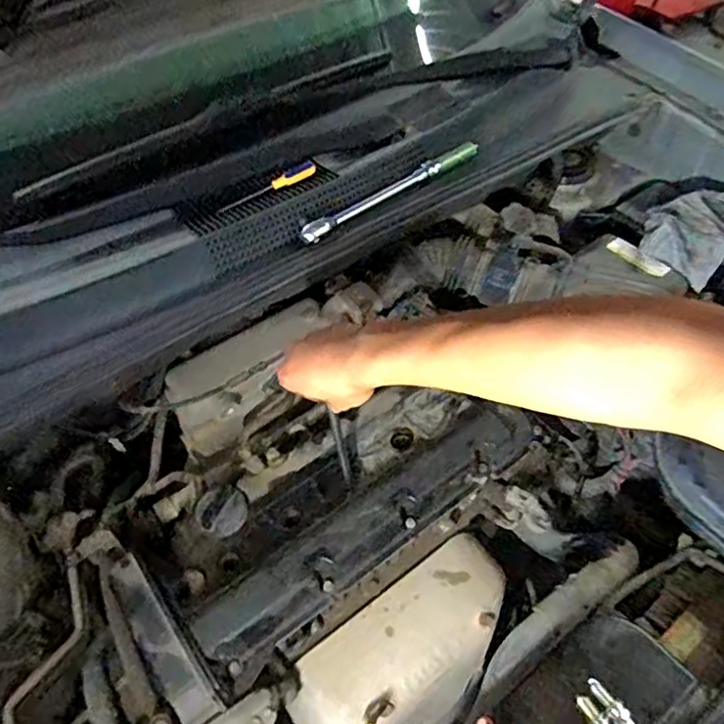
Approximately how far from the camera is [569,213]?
3.448 feet

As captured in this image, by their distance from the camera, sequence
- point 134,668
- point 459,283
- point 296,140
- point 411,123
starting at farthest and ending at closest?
point 459,283 → point 411,123 → point 296,140 → point 134,668

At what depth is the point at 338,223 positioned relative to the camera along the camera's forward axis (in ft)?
2.40

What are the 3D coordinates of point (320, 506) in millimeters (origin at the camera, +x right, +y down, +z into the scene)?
(-53, 183, 755)

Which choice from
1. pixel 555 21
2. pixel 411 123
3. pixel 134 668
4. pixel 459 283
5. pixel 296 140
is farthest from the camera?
pixel 555 21

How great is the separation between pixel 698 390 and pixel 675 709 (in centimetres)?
34.3

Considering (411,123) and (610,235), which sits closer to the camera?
(411,123)

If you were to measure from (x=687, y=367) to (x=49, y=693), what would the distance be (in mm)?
800

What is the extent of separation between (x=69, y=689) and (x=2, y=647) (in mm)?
98

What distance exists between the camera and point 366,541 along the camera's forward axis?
718 mm

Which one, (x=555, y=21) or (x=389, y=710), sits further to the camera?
(x=555, y=21)

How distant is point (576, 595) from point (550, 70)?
83.0cm

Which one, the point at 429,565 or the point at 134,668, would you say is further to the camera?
the point at 429,565

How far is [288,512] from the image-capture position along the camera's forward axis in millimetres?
749

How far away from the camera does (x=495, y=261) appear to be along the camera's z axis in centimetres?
86.0

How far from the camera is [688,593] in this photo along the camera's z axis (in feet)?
2.25

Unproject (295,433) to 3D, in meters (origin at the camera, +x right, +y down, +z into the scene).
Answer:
(-0.092, 0.101, 0.833)

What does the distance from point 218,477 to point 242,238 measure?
1.033 feet

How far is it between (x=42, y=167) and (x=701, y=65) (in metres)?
1.00

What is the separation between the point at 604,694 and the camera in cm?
51.1

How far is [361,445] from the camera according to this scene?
0.81 meters

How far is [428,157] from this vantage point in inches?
31.76

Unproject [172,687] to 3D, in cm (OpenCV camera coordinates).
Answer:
(-19.7, 33.8, 61.9)
